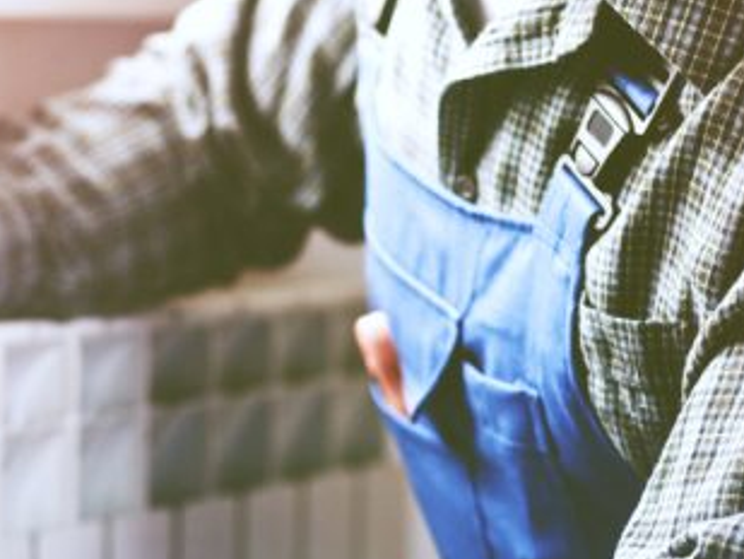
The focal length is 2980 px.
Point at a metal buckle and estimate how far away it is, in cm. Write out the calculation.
Position in the image: (612, 133)
Endpoints: (591, 225), (670, 75)
Span in the image = √((670 - 591)² + (225 - 75)²) = 170 px
True span ≈ 6.5 cm
Distance from the camera = focal length × true span / span in the image = 2980 × 6.5 / 170 = 113.9 cm
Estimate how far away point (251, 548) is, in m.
1.538
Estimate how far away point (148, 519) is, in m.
1.460
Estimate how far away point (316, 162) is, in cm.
141.1
